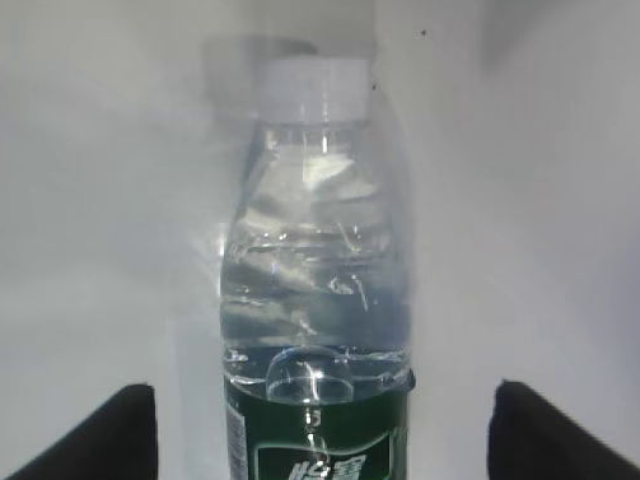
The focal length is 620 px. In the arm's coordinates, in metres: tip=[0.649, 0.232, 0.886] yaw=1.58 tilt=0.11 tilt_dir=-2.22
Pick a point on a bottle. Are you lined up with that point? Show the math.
Bottle: at (314, 315)
Going straight down, the gripper lands at: (339, 310)
Offset right in the picture ≈ -0.006 m
Offset up in the picture ≈ -0.002 m
Picture right, in the arm's axes = (cos(yaw), sin(yaw)) = (cos(1.58), sin(1.58)) = (-0.009, 1.000)
Picture up, in the arm's axes = (-sin(yaw), cos(yaw)) = (-1.000, -0.009)
Move = offset right × picture right + offset up × picture up = -0.006 × (-0.009, 1.000) + (-0.002) × (-1.000, -0.009) = (0.002, -0.006) m
New position = tip + move = (0.649, 0.232) + (0.002, -0.006) = (0.651, 0.226) m
Length of the move = √(0.002² + (-0.006)²) = 0.006 m
Lined up (within 0.02 m)? 0.006 < 0.02, so yes
